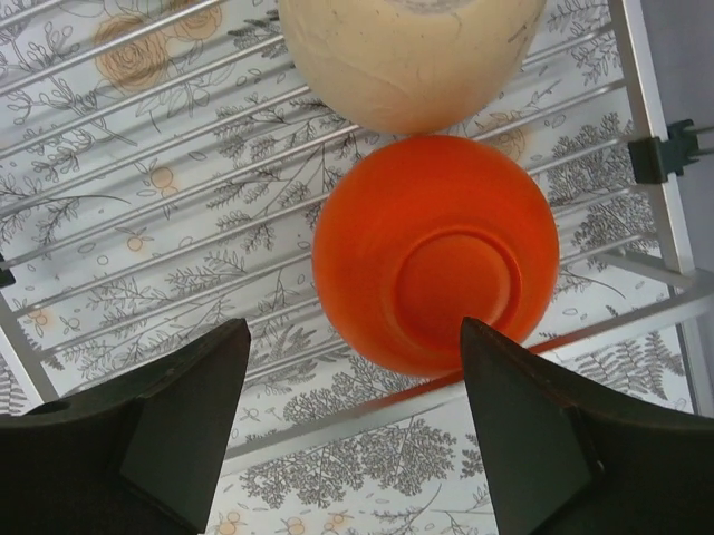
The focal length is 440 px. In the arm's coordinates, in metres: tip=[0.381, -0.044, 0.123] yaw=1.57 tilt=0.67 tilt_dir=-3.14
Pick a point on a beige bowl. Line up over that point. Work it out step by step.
Beige bowl: at (399, 66)
Going straight down, the gripper lands at: (354, 312)
Error right in the picture ≈ 0.015 m
Error up in the picture ≈ 0.086 m
Picture right, in the arm's axes = (cos(yaw), sin(yaw)) = (cos(1.57), sin(1.57)) = (0.001, 1.000)
Picture up, in the arm's axes = (-sin(yaw), cos(yaw)) = (-1.000, 0.001)
Move = error right · picture right + error up · picture up = 0.015 · (0.001, 1.000) + 0.086 · (-1.000, 0.001) = (-0.086, 0.015) m
Goal = tip + move = (0.381, -0.044) + (-0.086, 0.015) = (0.295, -0.029) m
Length of the move = √((-0.086)² + 0.015²) = 0.087 m
Lined up already (within 0.02 m)? 0.087 ≥ 0.02, so no
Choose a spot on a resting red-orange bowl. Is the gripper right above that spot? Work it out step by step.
Resting red-orange bowl: at (437, 233)
Going straight down, the gripper lands at: (354, 312)
Error right in the picture ≈ 0.030 m
Error up in the picture ≈ 0.031 m
Picture right, in the arm's axes = (cos(yaw), sin(yaw)) = (cos(1.57), sin(1.57)) = (0.001, 1.000)
Picture up, in the arm's axes = (-sin(yaw), cos(yaw)) = (-1.000, 0.001)
Move = error right · picture right + error up · picture up = 0.030 · (0.001, 1.000) + 0.031 · (-1.000, 0.001) = (-0.031, 0.030) m
Goal = tip + move = (0.381, -0.044) + (-0.031, 0.030) = (0.350, -0.014) m
Length of the move = √((-0.031)² + 0.030²) = 0.043 m
Lined up (within 0.02 m)? 0.043 ≥ 0.02, so no
